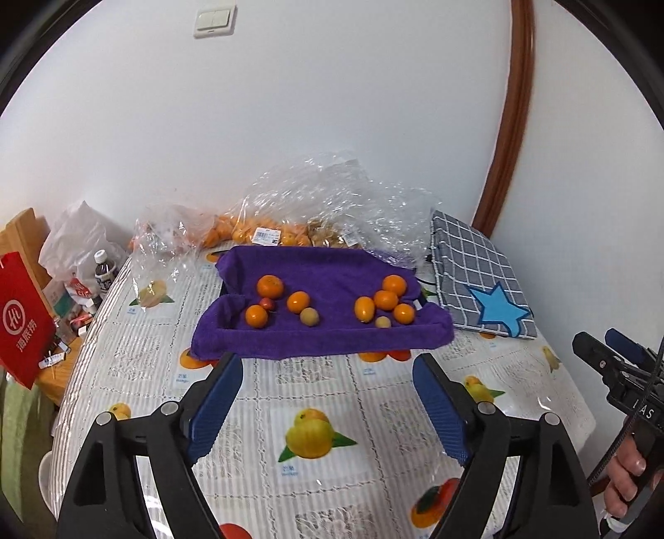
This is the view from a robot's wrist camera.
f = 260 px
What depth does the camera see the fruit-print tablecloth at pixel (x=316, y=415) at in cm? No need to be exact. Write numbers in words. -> twenty-seven centimetres
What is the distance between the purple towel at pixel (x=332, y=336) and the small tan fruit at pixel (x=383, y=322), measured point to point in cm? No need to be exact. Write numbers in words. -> nine centimetres
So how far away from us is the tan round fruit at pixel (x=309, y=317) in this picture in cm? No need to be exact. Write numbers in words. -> thirty-six centimetres
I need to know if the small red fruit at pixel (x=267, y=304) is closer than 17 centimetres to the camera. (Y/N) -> N
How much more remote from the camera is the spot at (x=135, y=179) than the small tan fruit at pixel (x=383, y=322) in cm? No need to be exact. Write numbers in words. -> nine centimetres
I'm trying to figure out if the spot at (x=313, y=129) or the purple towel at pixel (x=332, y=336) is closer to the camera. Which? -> the purple towel at pixel (x=332, y=336)
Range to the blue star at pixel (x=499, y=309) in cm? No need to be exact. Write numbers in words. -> forty-three centimetres
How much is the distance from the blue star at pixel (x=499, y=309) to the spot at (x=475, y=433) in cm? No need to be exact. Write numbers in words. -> forty-seven centimetres
